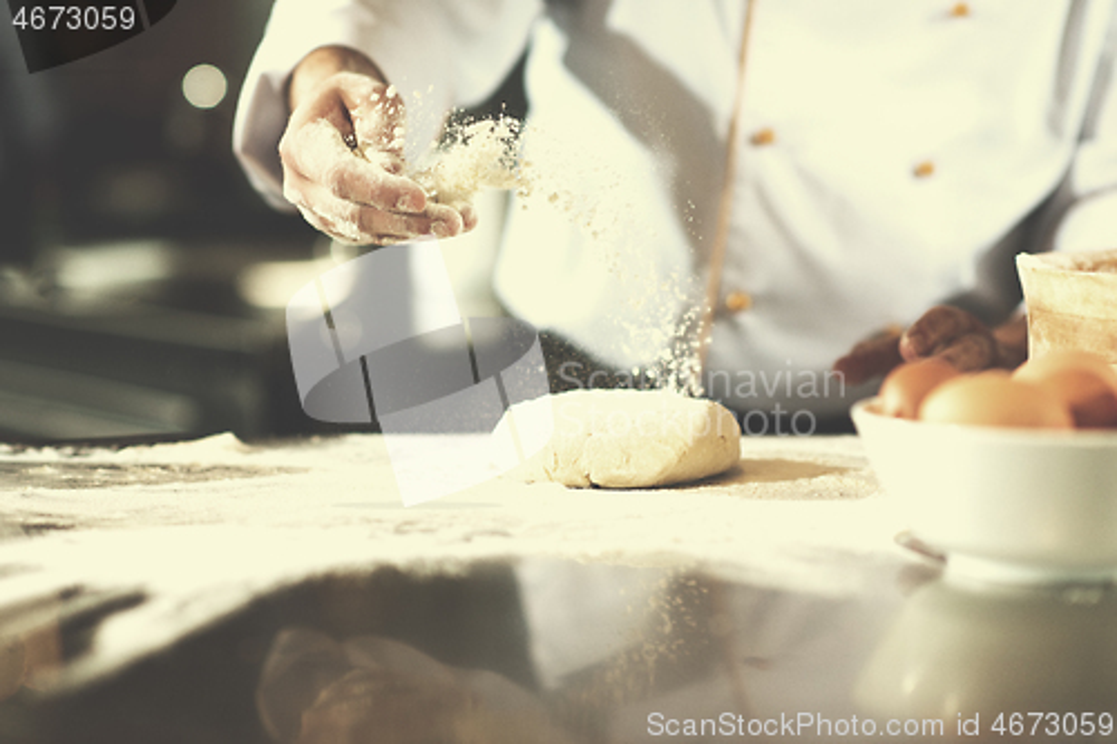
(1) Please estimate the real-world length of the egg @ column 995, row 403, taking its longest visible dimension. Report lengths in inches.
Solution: In real life, the egg @ column 995, row 403 is about 2.3 in long.
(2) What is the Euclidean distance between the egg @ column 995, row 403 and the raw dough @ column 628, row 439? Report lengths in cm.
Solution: The Euclidean distance from the egg @ column 995, row 403 to the raw dough @ column 628, row 439 measures 27.8 cm.
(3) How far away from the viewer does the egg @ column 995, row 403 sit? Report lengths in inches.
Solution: Seen from the camera, the egg @ column 995, row 403 lies at a depth of 18.3 in.
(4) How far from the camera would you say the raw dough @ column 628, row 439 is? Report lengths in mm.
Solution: From where the picture was taken, the raw dough @ column 628, row 439 is about 708 mm away.
